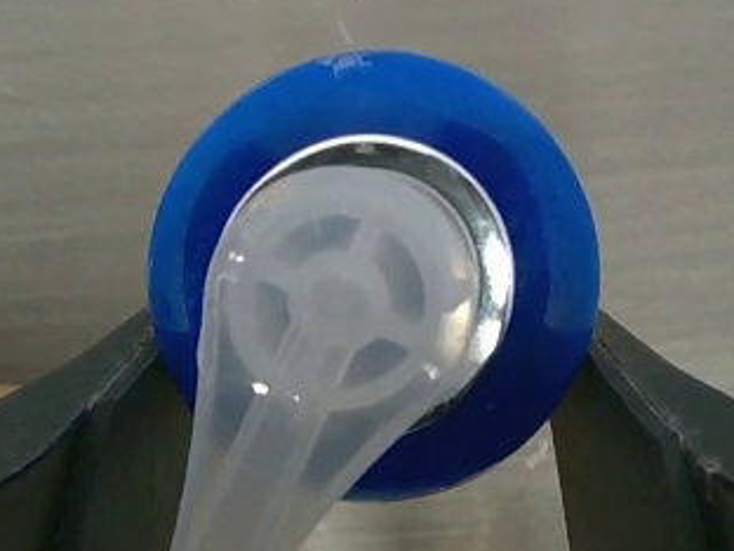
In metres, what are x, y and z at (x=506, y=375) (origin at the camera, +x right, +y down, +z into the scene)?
(0.017, 0.012, 0.114)

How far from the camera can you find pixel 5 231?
380 millimetres

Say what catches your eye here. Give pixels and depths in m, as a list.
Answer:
- blue-capped orange bottle [375, 274]: 0.100 m

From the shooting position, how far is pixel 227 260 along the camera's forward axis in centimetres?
10.2

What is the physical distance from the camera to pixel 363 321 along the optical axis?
3.91 inches

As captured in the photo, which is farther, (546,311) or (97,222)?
(97,222)

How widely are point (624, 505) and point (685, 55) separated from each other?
326 mm

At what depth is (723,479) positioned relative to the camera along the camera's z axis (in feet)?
0.242

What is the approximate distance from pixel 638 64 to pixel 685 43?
0.023 m

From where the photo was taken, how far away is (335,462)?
0.101 metres

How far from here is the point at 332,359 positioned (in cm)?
9.9

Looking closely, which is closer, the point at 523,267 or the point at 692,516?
the point at 692,516

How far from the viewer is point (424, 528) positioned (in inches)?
14.39

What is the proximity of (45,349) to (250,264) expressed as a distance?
299mm

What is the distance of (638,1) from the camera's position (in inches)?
15.16

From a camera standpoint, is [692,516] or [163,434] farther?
[163,434]

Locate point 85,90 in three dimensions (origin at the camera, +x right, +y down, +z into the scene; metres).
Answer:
(-0.118, -0.078, 0.385)

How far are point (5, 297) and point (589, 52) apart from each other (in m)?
0.261
